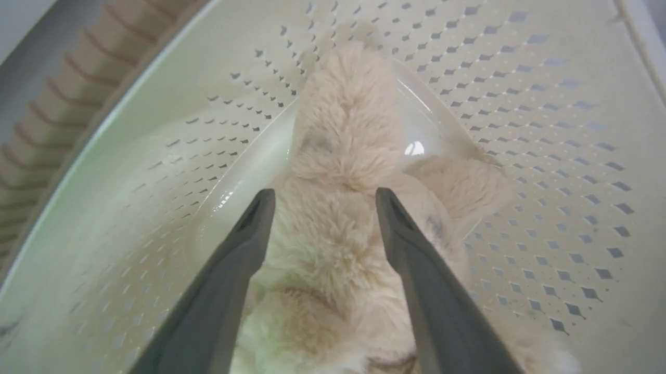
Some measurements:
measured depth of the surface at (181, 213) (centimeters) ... 17
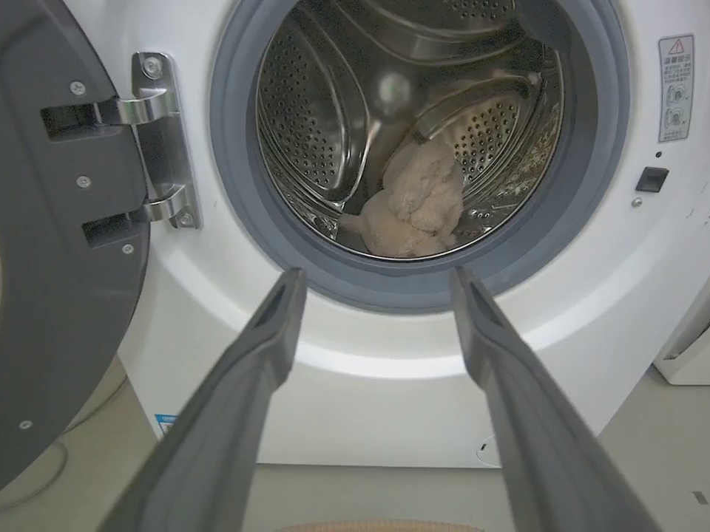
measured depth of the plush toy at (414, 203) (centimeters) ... 55
